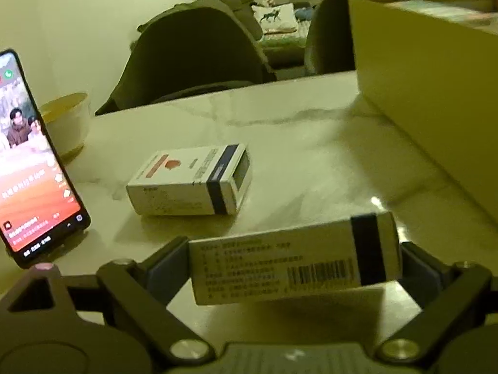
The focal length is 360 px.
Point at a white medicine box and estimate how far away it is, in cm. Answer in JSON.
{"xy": [293, 263], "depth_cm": 13.1}
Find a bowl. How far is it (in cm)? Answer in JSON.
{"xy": [68, 122], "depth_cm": 36.1}
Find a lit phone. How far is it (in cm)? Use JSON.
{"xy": [14, 156], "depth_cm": 21.2}
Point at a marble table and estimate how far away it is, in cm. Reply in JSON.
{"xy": [317, 151], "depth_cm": 31.4}
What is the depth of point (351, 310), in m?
0.169
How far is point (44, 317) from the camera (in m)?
0.058
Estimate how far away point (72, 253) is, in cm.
23.0
